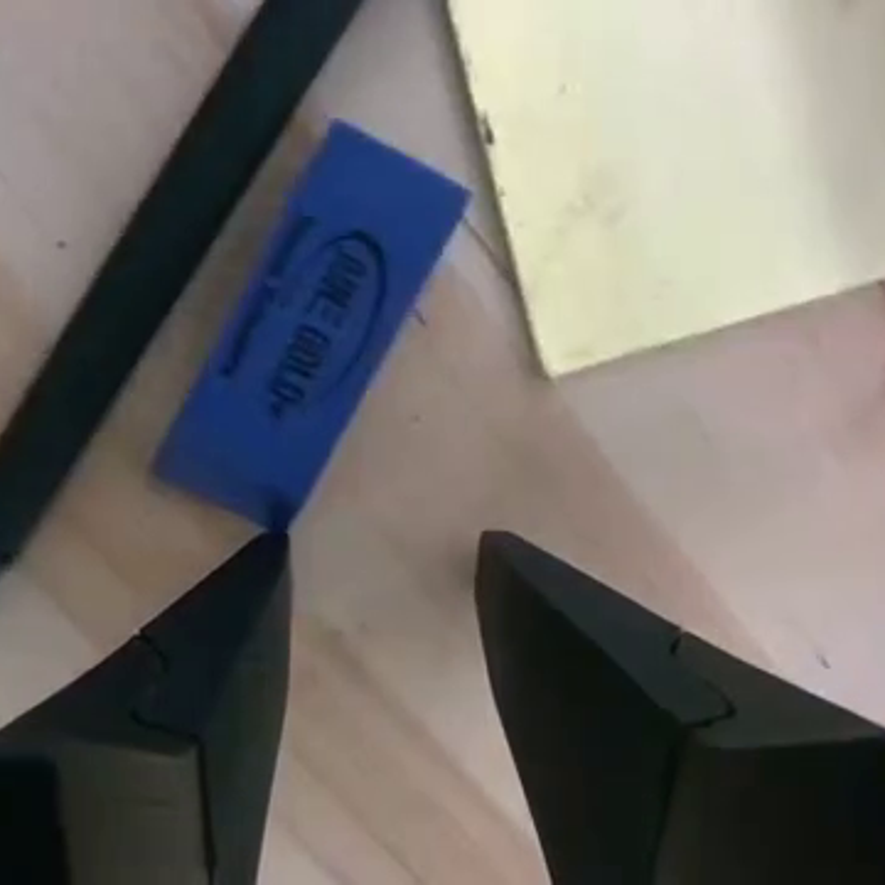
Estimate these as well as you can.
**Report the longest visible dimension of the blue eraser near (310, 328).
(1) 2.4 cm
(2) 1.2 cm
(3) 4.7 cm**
3

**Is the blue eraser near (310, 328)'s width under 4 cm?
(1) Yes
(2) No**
1

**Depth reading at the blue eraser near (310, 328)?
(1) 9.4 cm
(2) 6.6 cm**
1

